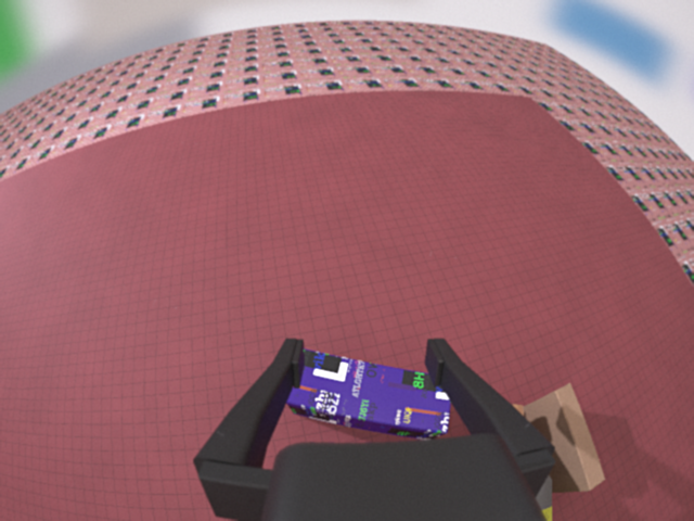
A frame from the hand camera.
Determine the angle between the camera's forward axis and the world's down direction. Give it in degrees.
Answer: approx. 36 deg
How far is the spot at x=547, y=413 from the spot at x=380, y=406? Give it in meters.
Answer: approx. 0.111m
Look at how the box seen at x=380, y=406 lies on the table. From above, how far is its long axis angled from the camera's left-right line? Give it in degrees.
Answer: approx. 12 deg
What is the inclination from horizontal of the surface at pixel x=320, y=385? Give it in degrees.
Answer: approx. 0 deg
